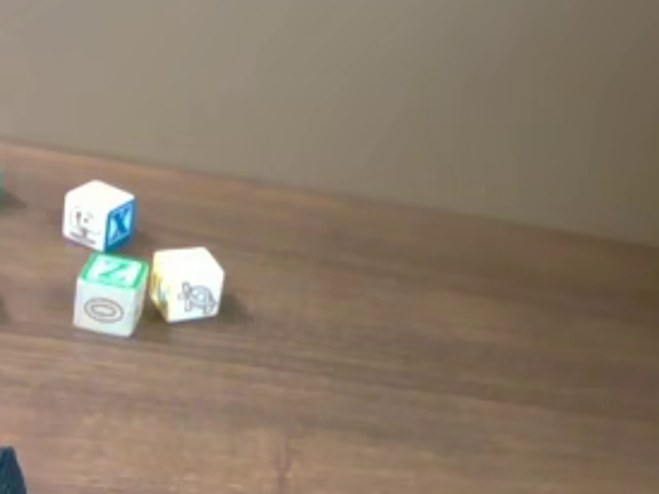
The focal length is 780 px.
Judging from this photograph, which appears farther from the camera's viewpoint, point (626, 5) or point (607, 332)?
point (626, 5)

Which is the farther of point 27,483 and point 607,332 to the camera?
point 607,332

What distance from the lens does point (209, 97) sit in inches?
23.83

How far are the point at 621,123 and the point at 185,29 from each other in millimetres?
364

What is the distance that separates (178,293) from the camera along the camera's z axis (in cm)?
43.9

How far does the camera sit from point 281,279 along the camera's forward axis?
510 millimetres

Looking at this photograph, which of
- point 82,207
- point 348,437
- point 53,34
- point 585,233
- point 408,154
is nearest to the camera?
point 348,437

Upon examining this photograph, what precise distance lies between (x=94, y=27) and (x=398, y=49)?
0.225 meters

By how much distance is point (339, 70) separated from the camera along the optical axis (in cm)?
60.3

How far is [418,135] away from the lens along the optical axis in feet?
2.076

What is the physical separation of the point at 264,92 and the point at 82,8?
0.142m

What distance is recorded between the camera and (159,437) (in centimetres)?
36.4

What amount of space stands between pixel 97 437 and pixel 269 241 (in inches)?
8.70

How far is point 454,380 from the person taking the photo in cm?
44.9

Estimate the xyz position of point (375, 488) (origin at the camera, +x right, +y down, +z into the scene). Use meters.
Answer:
(0.022, 0.111, 0.364)

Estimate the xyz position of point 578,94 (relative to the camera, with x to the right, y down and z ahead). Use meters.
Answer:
(0.208, -0.127, 0.625)

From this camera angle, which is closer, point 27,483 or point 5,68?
point 27,483

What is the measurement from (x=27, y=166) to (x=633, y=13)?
0.476 metres

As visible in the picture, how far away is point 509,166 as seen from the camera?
0.652 m

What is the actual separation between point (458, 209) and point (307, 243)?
0.168 meters

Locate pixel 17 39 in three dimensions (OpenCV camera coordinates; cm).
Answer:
(-22.3, -15.0, 57.6)

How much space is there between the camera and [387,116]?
0.623 m

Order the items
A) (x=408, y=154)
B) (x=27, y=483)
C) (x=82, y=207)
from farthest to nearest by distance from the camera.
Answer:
(x=408, y=154) > (x=82, y=207) > (x=27, y=483)
